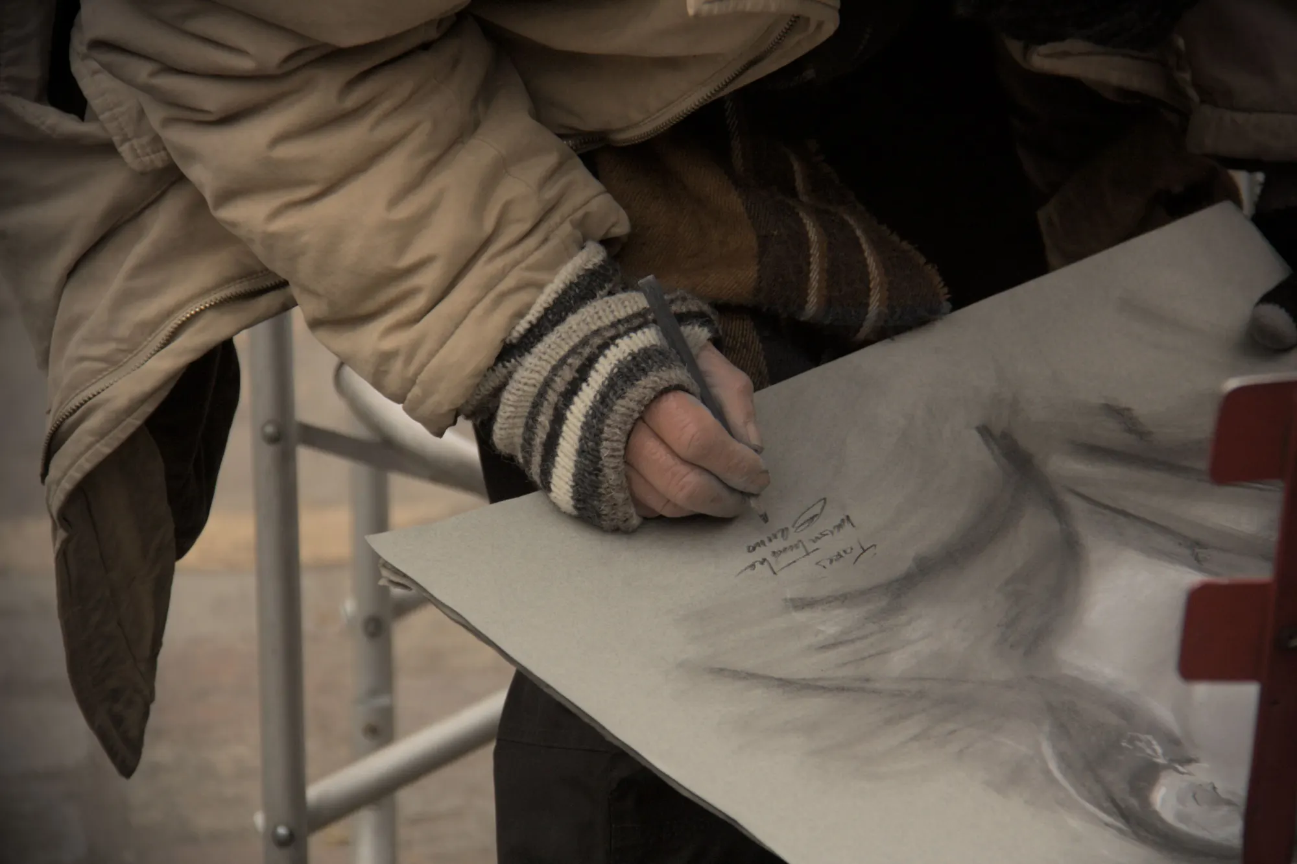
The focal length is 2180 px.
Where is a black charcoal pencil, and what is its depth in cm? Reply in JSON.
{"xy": [689, 362], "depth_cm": 119.3}
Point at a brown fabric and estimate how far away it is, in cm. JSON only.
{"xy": [762, 235], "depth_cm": 129.7}
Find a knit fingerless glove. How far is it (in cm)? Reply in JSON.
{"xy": [583, 385], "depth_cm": 116.5}
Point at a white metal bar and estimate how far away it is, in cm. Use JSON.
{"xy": [277, 598], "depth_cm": 166.5}
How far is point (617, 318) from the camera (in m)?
1.18
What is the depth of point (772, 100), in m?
1.35
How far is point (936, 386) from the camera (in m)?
1.26
